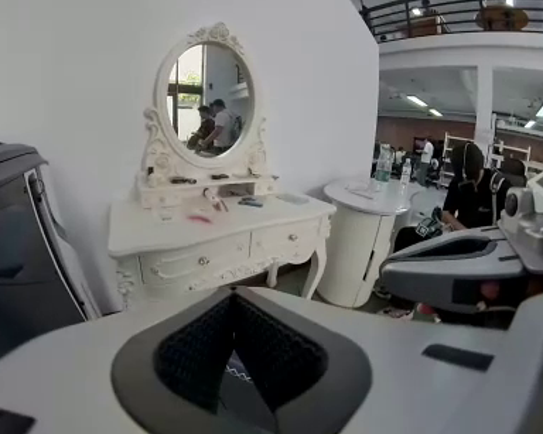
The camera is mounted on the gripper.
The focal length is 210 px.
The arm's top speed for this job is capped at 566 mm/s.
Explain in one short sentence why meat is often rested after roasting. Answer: Resting lets the juices settle back through the meat so that fewer are lost when it is cut.
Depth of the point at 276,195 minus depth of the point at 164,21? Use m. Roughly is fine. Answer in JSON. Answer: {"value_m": 0.53}
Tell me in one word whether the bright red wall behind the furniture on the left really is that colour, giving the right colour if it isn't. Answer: White
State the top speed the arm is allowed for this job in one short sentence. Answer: The arm's top speed is 566 mm/s.
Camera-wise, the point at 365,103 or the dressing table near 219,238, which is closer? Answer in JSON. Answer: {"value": "dressing table near 219,238"}
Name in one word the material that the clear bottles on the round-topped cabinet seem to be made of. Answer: Plastic
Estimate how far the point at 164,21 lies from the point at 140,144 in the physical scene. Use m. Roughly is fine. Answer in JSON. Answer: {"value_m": 0.57}
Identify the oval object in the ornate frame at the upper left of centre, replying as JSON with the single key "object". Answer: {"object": "mirror"}
